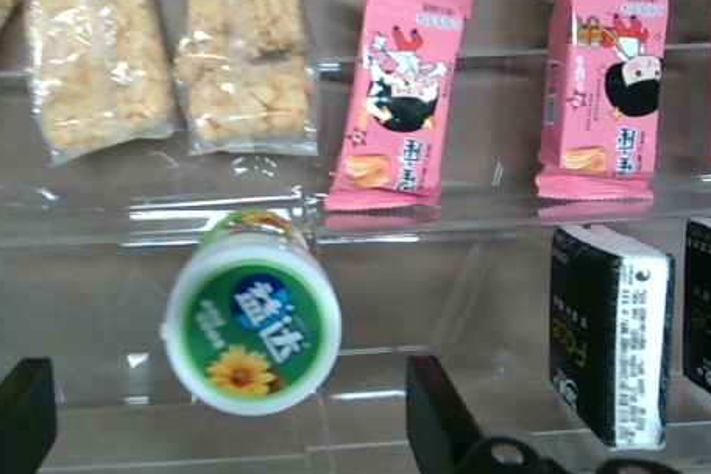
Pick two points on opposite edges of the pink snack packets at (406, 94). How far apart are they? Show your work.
Actual size: about 4.6 cm
Endpoints: (353, 87), (447, 100)
Apparent size = sqrt((447 - 353)^2 + (100 - 87)^2) = 95 px
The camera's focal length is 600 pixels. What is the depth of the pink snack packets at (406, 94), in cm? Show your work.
Distance = focal length * actual size / apparent size = 600 * 4.6 / 95 = 29.1 cm
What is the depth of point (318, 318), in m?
0.186
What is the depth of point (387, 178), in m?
0.292
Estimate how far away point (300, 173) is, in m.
0.347
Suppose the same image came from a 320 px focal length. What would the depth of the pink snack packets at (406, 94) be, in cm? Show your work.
Distance = focal length * actual size / apparent size = 320 * 4.6 / 95 = 15.5 cm
